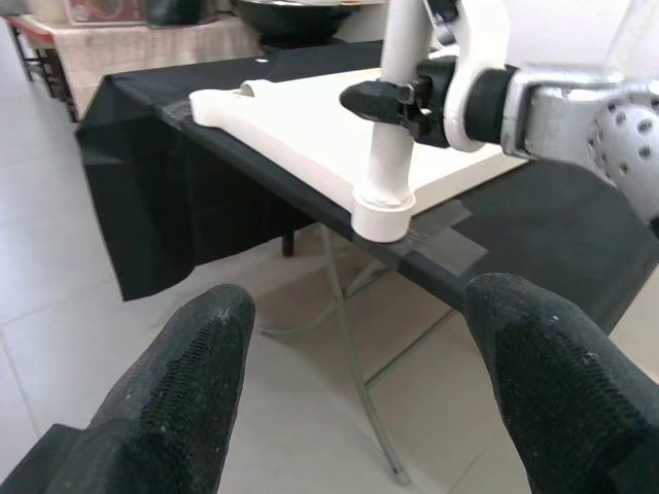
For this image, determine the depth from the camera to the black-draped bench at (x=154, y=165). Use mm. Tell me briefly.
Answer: Roughly 845 millimetres.
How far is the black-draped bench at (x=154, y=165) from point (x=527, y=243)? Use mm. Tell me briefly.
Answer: roughly 721 millimetres
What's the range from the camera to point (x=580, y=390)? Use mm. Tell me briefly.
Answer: 63 millimetres from the camera.
